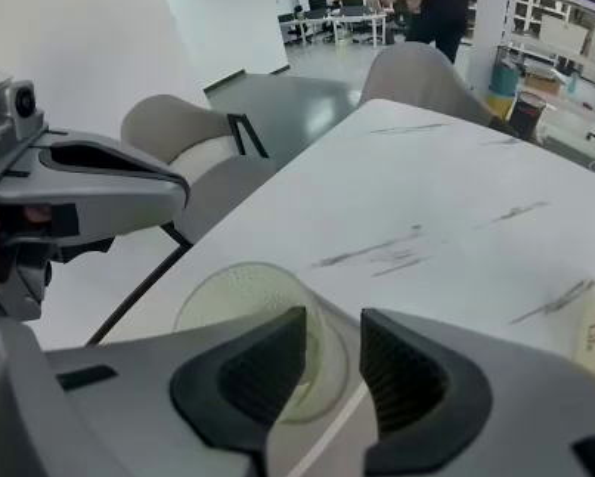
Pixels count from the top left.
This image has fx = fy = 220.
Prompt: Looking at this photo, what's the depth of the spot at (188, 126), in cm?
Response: Maybe 83.9 centimeters.

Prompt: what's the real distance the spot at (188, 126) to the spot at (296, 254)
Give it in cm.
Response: 89.6 centimeters or so.

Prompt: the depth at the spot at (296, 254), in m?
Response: Looks like 0.253 meters.

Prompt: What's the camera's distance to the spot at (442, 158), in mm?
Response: Roughly 274 millimeters from the viewpoint.

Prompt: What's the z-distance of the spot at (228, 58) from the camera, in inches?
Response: Around 114.7 inches.

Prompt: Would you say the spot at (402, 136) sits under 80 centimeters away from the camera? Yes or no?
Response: yes

